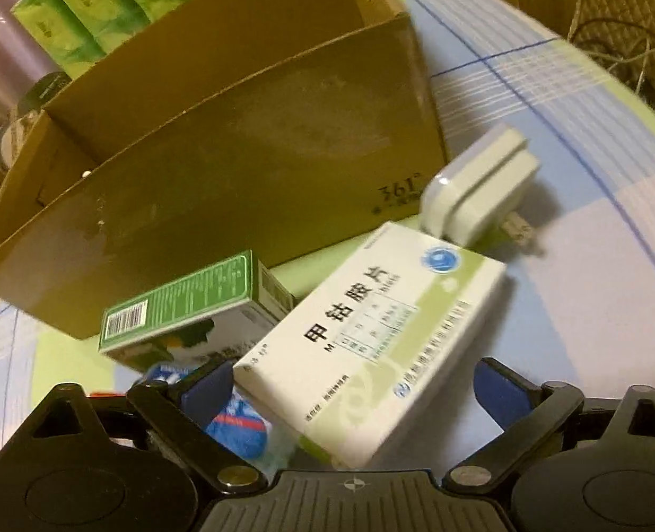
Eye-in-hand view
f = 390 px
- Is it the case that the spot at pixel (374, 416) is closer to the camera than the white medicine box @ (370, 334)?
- yes
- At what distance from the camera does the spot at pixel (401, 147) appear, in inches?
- about 7.5 in
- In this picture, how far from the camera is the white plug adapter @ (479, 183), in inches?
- about 6.6 in
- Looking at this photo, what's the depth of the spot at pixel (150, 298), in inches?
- about 8.2 in
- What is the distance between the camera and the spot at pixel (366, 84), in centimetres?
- about 15.6 cm
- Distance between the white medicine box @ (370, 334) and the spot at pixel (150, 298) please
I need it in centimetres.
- about 12.7 cm
